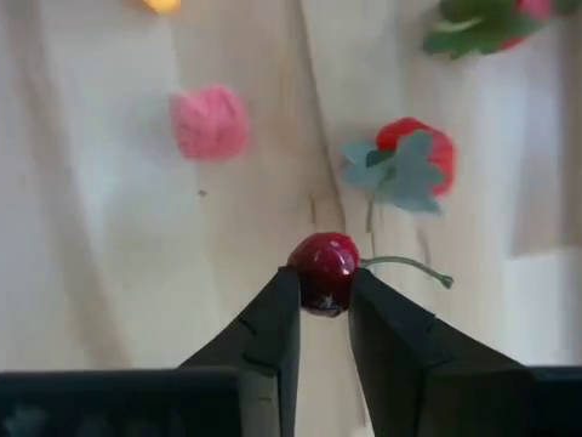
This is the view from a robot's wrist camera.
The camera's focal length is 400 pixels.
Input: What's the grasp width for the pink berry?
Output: The estimated width of the pink berry is 28 mm.
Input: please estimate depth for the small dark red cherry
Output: The image puts the small dark red cherry at a depth of 103 mm.
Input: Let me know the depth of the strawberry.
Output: The strawberry appears at a camera distance of 145 mm.
